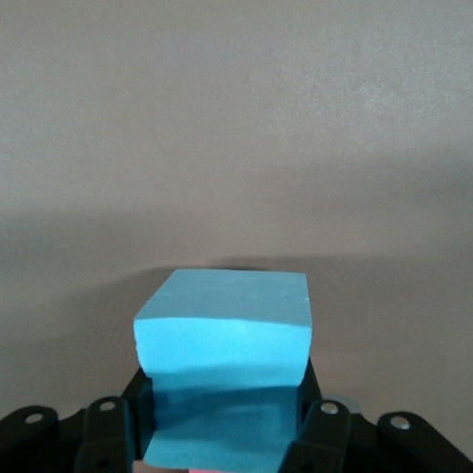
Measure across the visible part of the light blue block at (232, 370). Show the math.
True span ≈ 5.5 cm
Endpoints: (143, 367), (304, 373)
Apparent span = √((304 - 143)² + (373 - 367)²) = 161 px
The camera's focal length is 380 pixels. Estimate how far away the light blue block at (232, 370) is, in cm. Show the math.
Depth = focal length · true span / apparent span = 380 · 5.5 / 161 = 13.0 cm
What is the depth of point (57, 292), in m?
0.21
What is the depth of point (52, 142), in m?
0.19
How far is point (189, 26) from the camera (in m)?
0.19
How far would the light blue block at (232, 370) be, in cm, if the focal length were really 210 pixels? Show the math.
Depth = focal length · true span / apparent span = 210 · 5.5 / 161 = 7.2 cm
